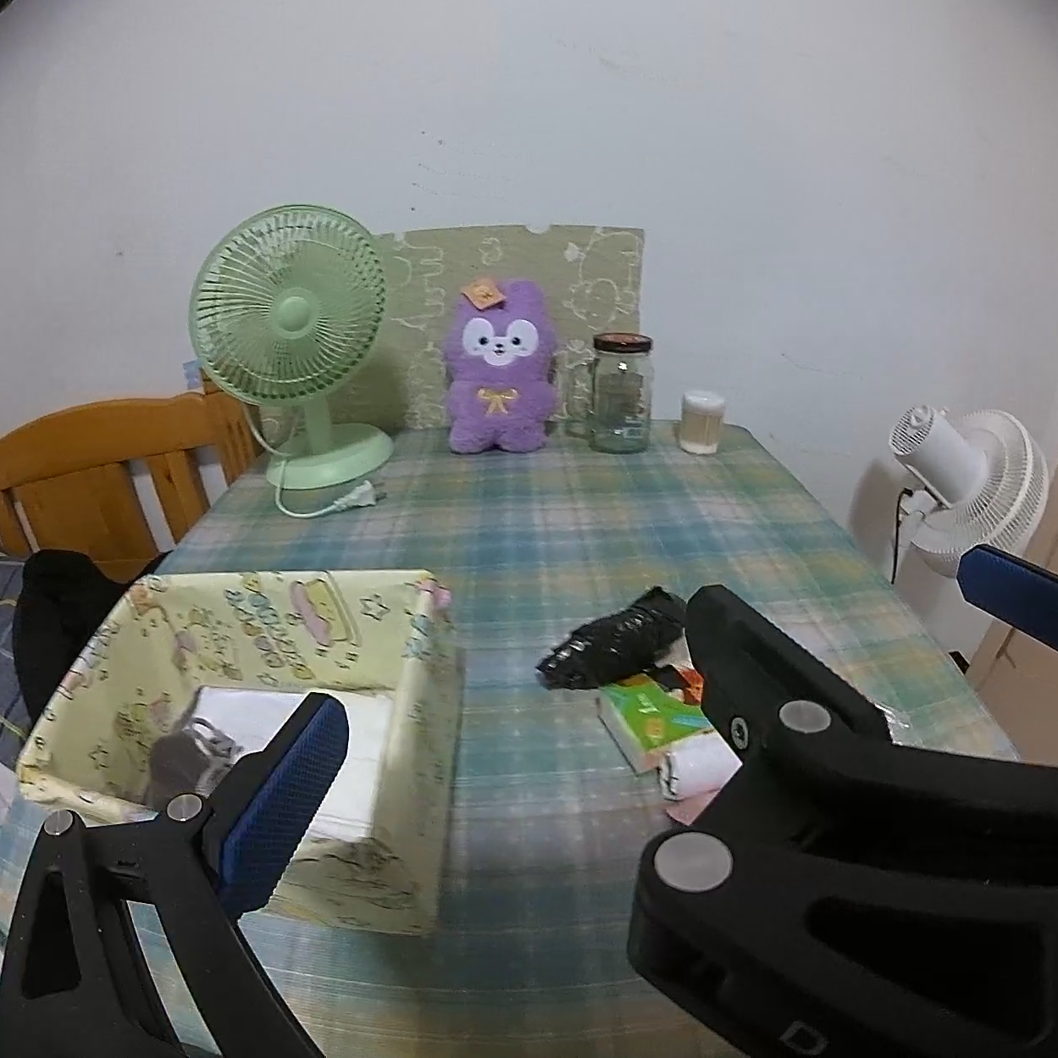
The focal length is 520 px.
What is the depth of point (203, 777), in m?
0.191
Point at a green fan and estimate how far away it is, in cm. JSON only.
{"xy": [288, 298], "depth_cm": 40.9}
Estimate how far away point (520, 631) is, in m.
0.362
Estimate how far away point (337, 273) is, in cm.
43.0
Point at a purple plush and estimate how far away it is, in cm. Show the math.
Position in the image: (500, 352)
Endpoints: (448, 367), (550, 365)
Apparent size = √((550 − 448)² + (367 − 365)²) = 102 px
Actual size ≈ 12.4 cm
Depth = focal length × actual size / apparent size = 520 × 12.4 / 102 = 63.2 cm
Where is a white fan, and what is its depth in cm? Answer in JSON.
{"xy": [979, 467], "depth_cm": 58.6}
